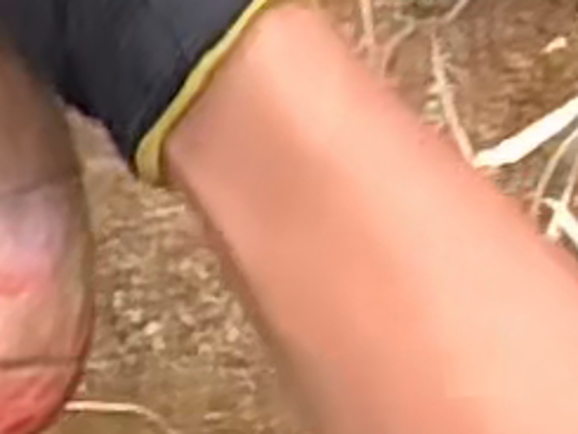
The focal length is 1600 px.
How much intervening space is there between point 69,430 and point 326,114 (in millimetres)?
269

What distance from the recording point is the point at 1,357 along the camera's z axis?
358 mm

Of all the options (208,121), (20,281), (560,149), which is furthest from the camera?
(560,149)

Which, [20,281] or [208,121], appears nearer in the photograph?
[208,121]

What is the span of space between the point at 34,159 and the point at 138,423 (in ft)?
0.645

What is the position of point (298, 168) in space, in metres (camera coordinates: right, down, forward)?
(0.002, -0.009, 0.309)

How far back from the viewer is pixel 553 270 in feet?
1.000

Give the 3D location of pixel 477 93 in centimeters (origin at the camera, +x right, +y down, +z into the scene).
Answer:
(6.5, -4.3, 55.2)

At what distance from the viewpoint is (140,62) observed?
0.314m

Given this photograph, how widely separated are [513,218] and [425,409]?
0.139ft

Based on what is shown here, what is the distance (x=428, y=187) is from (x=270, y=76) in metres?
0.037

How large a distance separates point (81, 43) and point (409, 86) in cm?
24.3

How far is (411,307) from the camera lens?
0.980ft

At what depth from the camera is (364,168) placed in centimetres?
30.6

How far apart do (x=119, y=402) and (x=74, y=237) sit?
0.608ft

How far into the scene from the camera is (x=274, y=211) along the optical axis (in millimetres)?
311

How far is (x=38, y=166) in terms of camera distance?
0.368 m

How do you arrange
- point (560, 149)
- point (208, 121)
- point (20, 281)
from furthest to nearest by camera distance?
point (560, 149) > point (20, 281) > point (208, 121)

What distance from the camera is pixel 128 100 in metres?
0.319

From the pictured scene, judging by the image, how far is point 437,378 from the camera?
0.295 meters

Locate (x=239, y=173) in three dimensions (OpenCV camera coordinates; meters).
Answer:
(-0.010, -0.009, 0.315)
